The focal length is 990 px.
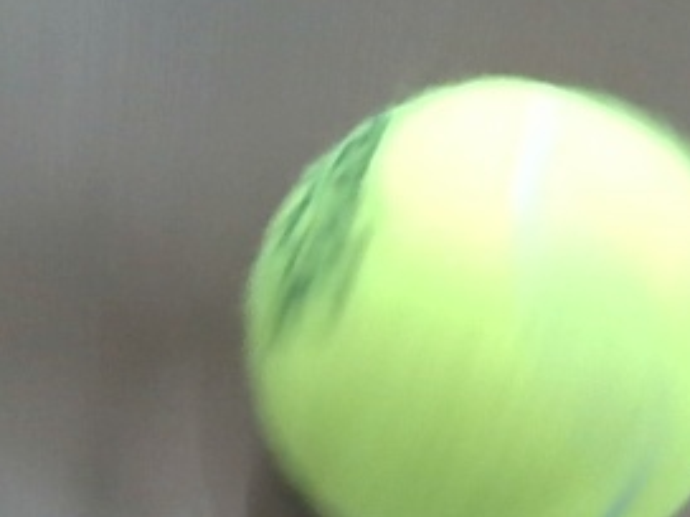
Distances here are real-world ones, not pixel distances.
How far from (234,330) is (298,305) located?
21mm

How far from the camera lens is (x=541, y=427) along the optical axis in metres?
0.136

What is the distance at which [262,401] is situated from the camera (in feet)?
0.476

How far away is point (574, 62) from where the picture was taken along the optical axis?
0.158 m

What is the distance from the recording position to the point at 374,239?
13.5 centimetres

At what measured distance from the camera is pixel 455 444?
13.8 centimetres

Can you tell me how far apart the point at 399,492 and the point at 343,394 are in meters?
0.017

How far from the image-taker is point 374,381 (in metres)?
0.137

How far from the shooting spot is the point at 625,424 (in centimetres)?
13.8

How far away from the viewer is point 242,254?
155 millimetres

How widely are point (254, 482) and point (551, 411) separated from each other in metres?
0.052

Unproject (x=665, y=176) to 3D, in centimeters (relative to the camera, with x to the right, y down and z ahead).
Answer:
(4.6, -1.2, 14.2)

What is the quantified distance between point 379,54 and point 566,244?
0.142 feet

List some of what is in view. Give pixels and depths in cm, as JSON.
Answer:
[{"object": "ball", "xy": [503, 325], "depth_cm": 13.4}]

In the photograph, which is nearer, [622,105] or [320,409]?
[320,409]

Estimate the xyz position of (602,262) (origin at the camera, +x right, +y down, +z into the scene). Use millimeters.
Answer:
(35, 1, 135)

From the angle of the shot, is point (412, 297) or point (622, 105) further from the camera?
point (622, 105)
